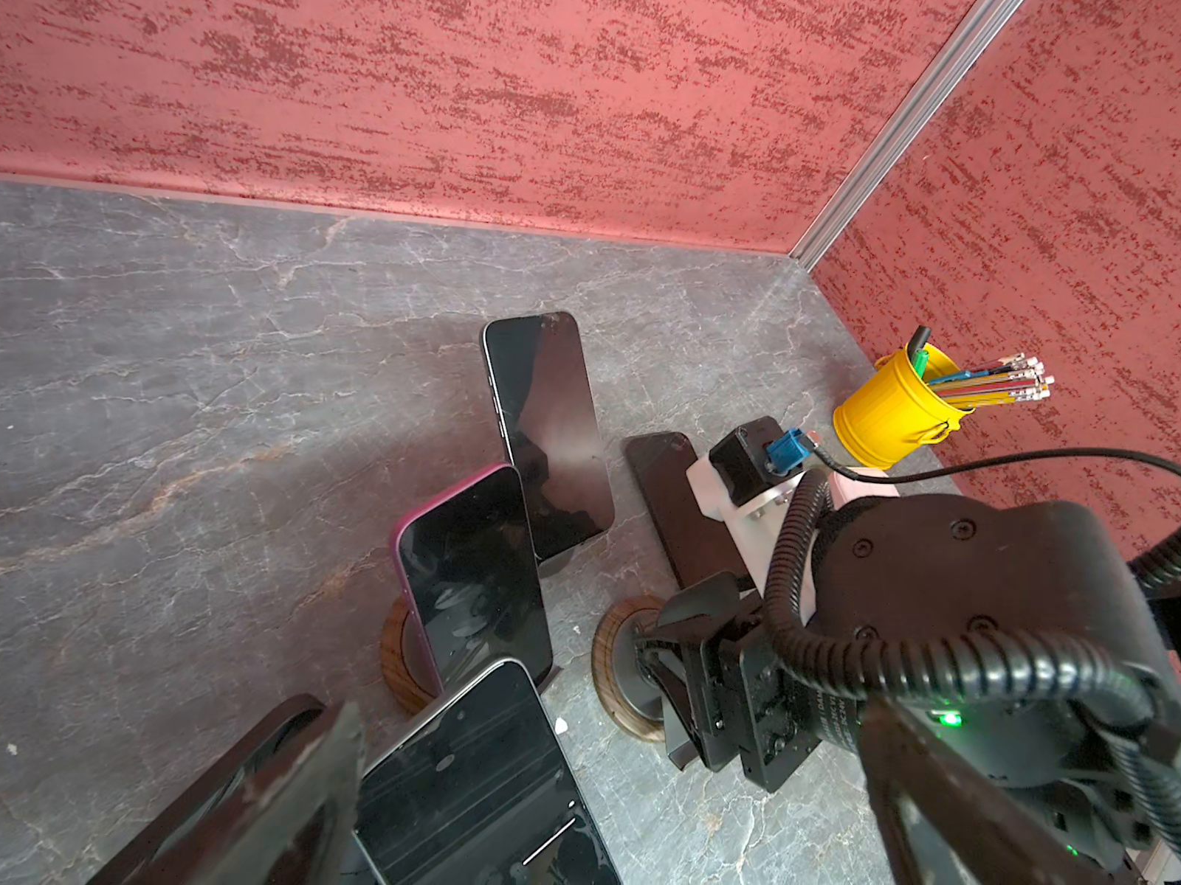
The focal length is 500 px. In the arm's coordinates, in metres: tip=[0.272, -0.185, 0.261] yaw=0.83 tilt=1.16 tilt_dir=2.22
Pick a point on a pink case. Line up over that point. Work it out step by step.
Pink case: pixel (404, 523)
Going straight down, the gripper lands at: (484, 791)
Error right in the image ≈ -0.050 m
Error up in the image ≈ 0.089 m
Image right, in the arm's axes = (cos(yaw), sin(yaw)) = (cos(0.83), sin(0.83)) = (0.675, 0.738)
Image up, in the arm's axes = (-sin(yaw), cos(yaw)) = (-0.738, 0.675)
Move = error right × image right + error up × image up = -0.050 × (0.675, 0.738) + 0.089 × (-0.738, 0.675) = (-0.099, 0.023) m
Target = tip + move = (0.272, -0.185) + (-0.099, 0.023) = (0.173, -0.162) m
Length of the move = √((-0.099)² + 0.023²) = 0.102 m
Lined up already (within 0.02 m)? 0.102 ≥ 0.02, so no
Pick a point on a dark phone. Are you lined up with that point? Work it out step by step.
Dark phone: pixel (463, 551)
Going straight down, the gripper lands at: (484, 791)
Error right in the image ≈ -0.022 m
Error up in the image ≈ 0.091 m
Image right, in the arm's axes = (cos(yaw), sin(yaw)) = (cos(0.83), sin(0.83)) = (0.675, 0.738)
Image up, in the arm's axes = (-sin(yaw), cos(yaw)) = (-0.738, 0.675)
Move = error right × image right + error up × image up = -0.022 × (0.675, 0.738) + 0.091 × (-0.738, 0.675) = (-0.082, 0.045) m
Target = tip + move = (0.272, -0.185) + (-0.082, 0.045) = (0.190, -0.140) m
Length of the move = √((-0.082)² + 0.045²) = 0.094 m
Lined up (within 0.02 m)? 0.094 ≥ 0.02, so no
